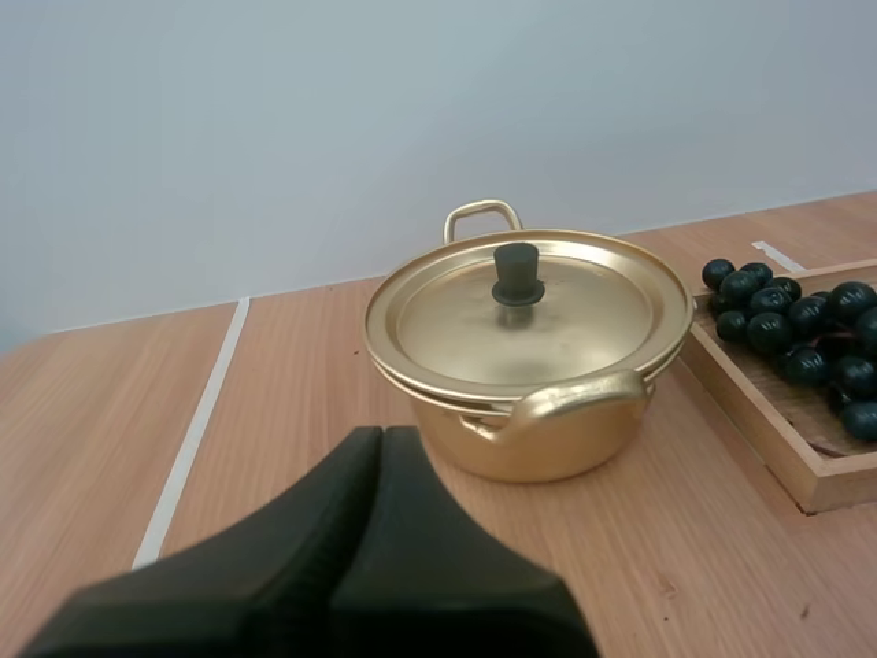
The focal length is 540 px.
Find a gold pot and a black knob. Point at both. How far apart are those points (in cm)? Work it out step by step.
Gold pot: pixel (528, 342), depth ≈ 25.4 cm
Black knob: pixel (518, 288), depth ≈ 27.4 cm
Difference across the image ≈ 2.7 cm
Depth difference = 27.4 − 25.4 = 2.0 cm
Straight-line distance = √(difference across the image² + depth difference²) = √(2.7² + 2.0²) = 3.4 cm
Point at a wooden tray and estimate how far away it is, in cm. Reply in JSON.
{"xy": [824, 466], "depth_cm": 22.9}
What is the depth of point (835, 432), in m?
0.26
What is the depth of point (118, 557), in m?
0.27
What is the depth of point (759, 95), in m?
0.44
